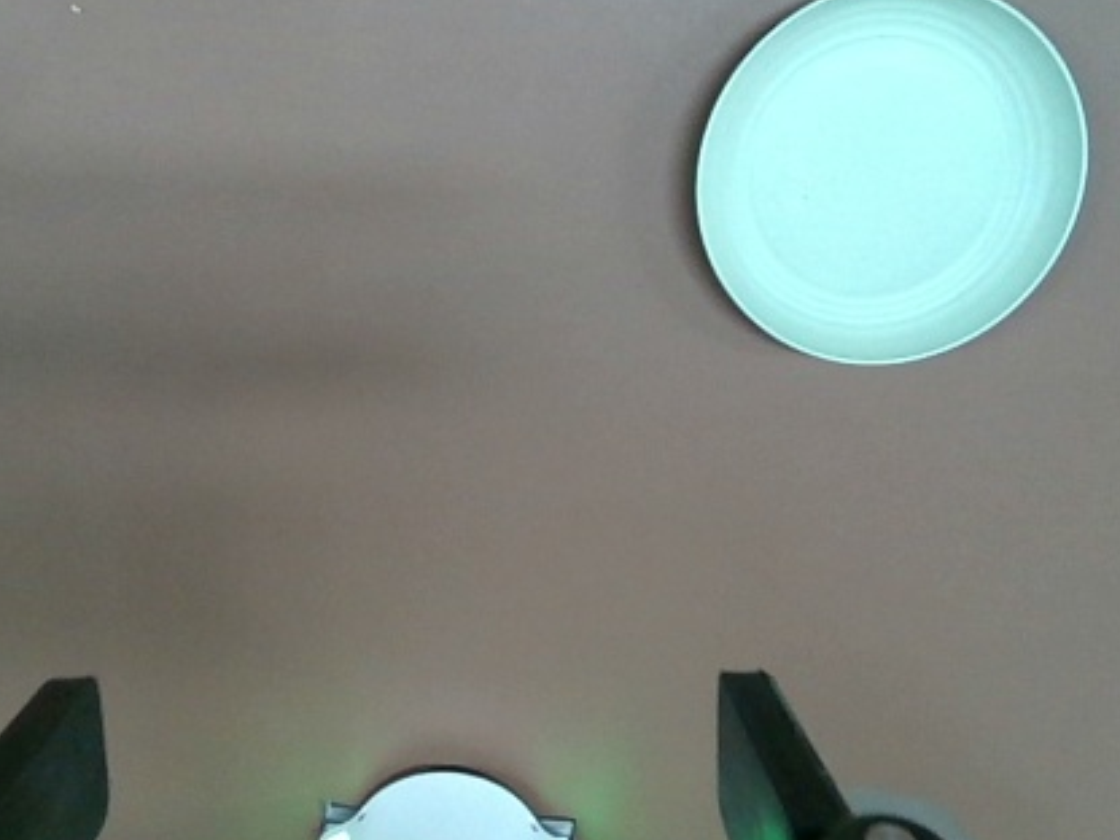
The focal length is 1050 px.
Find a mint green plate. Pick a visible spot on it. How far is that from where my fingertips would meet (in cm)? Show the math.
Where the fingertips would meet: pixel (411, 693), depth ~ 16.4 cm
Mint green plate: pixel (895, 149), depth ~ 61.1 cm
Forward = object depth - fingertip depth = 61.1 - 16.4 = 44.7 cm
Right of the fingertips ~ 25.4 cm
Down from the fingertips ~ -15.6 cm
Distance = sqrt(forward**2 + right**2 + down**2) = sqrt(44.7**2 + 25.4**2 + (-15.6)**2) = 53.7 cm
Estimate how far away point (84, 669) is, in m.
0.73
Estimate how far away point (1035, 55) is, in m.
0.59
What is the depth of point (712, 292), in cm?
64.1
